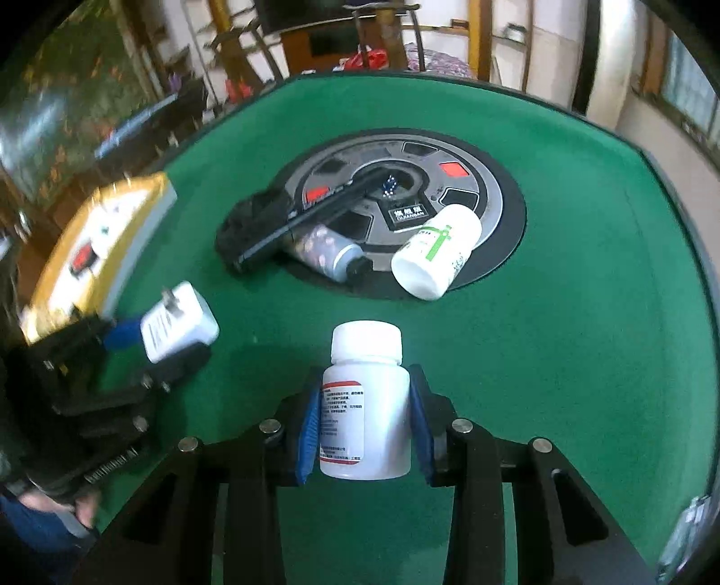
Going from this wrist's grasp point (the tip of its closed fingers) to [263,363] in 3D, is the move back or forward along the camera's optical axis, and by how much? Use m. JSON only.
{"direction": "forward", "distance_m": 0.029}

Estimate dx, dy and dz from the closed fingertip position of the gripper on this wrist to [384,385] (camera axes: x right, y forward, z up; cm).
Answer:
(0.7, -3.5, 0.9)

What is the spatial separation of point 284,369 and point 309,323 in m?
0.032

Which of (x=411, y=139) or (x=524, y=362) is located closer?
(x=524, y=362)

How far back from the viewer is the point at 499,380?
0.136 meters

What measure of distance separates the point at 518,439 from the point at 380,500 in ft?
0.254

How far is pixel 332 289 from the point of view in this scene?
0.583ft

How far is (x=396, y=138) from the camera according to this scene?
0.878ft

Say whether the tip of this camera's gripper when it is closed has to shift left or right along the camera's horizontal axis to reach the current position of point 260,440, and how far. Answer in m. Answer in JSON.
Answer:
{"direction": "left", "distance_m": 0.029}

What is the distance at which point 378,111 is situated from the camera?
316 mm

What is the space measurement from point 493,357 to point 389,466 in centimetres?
9.1

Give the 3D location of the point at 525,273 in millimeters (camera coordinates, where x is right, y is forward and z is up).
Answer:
(113, 167, 24)

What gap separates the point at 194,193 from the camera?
27.4 centimetres

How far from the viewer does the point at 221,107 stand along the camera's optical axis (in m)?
1.967

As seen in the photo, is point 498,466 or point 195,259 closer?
point 498,466

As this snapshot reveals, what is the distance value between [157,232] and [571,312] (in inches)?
15.83

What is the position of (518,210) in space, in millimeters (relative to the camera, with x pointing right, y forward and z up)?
(131, 196, 81)

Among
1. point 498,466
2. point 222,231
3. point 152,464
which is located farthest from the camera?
point 222,231

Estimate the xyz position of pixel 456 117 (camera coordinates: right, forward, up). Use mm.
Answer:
(127, 292, 255)

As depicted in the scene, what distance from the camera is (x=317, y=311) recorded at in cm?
17.2

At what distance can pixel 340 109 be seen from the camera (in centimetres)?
33.7

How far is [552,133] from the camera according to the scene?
0.887 feet

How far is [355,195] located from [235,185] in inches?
6.03

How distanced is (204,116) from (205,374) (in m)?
2.925

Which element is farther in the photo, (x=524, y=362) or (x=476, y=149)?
(x=476, y=149)

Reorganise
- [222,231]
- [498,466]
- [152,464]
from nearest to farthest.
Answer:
1. [498,466]
2. [152,464]
3. [222,231]

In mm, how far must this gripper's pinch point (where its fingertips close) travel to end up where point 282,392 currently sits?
51
